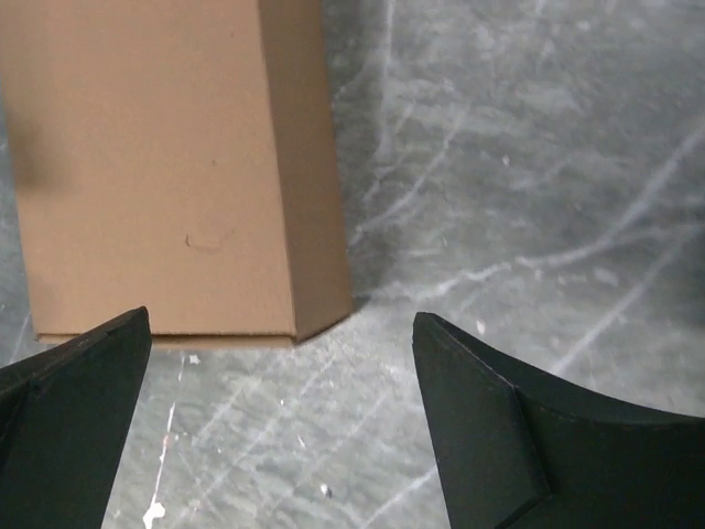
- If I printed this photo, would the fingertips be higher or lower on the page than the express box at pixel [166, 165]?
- Lower.
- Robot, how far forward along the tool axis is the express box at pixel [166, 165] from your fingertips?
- Approx. 3.7 in.
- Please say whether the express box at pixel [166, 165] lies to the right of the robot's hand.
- Nope.
